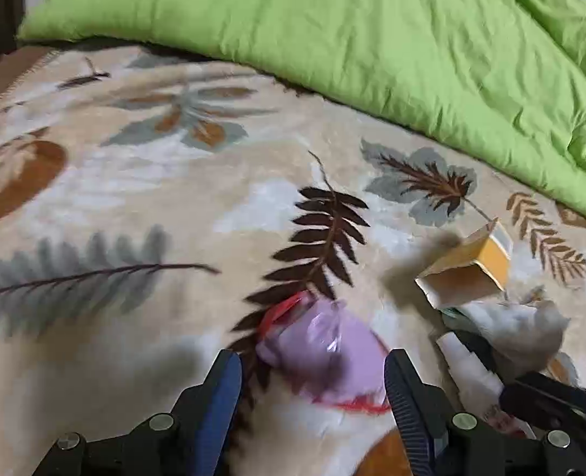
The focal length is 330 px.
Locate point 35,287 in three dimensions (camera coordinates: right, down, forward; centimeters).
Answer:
(-15.7, 2.5, 15.6)

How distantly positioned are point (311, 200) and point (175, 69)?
0.233 m

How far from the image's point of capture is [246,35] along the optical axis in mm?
334

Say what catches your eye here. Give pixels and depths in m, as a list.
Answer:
- bed (100, 214): 0.198 m

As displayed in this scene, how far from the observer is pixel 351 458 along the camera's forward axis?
0.141 m

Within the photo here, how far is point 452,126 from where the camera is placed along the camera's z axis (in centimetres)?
36.4

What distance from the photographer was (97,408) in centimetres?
12.6

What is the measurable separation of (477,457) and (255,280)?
0.152 metres

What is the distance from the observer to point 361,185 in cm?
28.2

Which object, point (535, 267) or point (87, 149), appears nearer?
point (87, 149)

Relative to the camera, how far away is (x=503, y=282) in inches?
6.70

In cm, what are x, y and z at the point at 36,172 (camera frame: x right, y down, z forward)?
(-20.3, -5.8, 20.2)

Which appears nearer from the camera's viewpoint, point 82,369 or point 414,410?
point 414,410

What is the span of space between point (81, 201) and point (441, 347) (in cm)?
26.8

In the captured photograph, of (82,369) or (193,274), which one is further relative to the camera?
(193,274)

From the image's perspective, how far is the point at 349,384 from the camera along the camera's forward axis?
0.146 m

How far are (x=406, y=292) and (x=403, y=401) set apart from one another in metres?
0.144

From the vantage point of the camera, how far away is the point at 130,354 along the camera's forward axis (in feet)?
0.485
